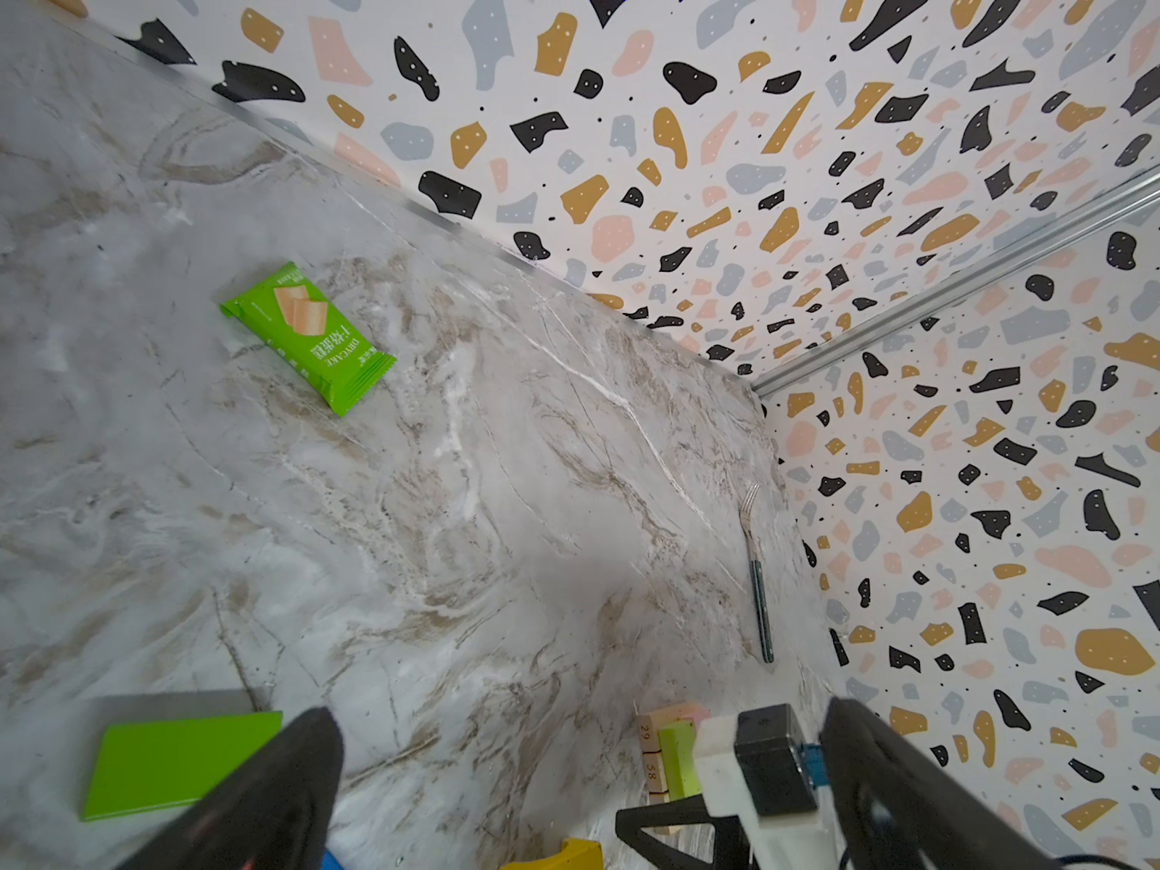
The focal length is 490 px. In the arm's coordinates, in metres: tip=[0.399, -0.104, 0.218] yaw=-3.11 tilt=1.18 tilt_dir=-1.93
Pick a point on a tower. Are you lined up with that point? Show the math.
Tower: at (674, 745)
Spot straight below the gripper: (260, 769)
Offset right in the image ~ 0.278 m
Offset up in the image ~ 0.018 m
Image right, in the arm's axes = (cos(yaw), sin(yaw)) = (cos(-3.11), sin(-3.11)) = (-1.000, -0.032)
Image up, in the arm's axes = (-sin(yaw), cos(yaw)) = (0.032, -1.000)
Move = offset right * image right + offset up * image up = 0.278 * (-1.000, -0.032) + 0.018 * (0.032, -1.000) = (-0.277, -0.027) m
New position = tip + move = (0.399, -0.104) + (-0.277, -0.027) = (0.122, -0.131) m
Distance to move = sqrt((-0.277)**2 + (-0.027)**2) = 0.278 m
Lined up (within 0.02 m)? 0.278 >= 0.02, so no
